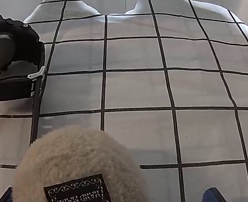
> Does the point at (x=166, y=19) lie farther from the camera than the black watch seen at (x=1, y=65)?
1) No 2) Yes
2)
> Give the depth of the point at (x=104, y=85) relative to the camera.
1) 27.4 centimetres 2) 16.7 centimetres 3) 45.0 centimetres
2)
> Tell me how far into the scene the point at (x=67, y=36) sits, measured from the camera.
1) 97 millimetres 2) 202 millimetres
2)
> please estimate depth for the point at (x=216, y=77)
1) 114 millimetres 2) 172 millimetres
2)
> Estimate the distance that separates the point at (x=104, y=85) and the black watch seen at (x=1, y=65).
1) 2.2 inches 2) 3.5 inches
2)
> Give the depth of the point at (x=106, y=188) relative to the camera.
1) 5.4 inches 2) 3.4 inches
2)
